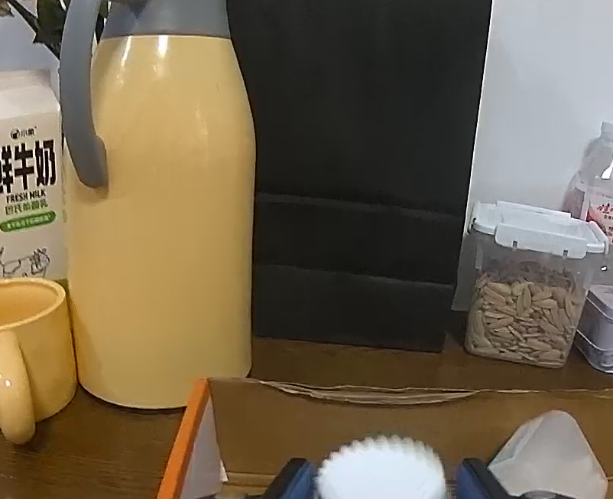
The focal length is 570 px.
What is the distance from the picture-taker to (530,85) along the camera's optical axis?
543mm

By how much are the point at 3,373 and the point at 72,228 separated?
0.354 feet

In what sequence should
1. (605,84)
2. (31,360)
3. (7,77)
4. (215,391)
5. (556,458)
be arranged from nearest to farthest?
(556,458), (215,391), (31,360), (7,77), (605,84)

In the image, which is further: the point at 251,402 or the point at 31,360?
the point at 31,360

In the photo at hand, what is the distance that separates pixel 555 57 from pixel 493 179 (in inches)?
5.86

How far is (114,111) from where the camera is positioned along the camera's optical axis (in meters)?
0.33

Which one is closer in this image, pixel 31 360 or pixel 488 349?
pixel 31 360

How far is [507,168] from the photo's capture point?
57.0cm

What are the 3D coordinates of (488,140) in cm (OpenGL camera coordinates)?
(18.4, 11.7, -56.5)

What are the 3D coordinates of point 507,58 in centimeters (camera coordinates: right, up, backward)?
(19.8, 20.1, -53.8)

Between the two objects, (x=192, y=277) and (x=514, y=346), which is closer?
(x=192, y=277)

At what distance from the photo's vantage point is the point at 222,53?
1.197 feet

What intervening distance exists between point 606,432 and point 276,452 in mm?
198

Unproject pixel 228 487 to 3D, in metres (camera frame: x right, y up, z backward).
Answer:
(-0.047, -0.134, -0.305)

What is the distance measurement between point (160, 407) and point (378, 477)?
0.918ft

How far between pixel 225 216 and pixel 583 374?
340 millimetres

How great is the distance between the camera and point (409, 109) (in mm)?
454

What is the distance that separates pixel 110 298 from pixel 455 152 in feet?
0.95

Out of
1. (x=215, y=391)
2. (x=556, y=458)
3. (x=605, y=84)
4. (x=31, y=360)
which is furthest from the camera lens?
(x=605, y=84)

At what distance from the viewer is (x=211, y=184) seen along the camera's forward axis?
0.36 meters

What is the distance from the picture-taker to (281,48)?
46.3 cm

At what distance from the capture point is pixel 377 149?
46.7 centimetres

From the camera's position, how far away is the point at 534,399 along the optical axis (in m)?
0.29
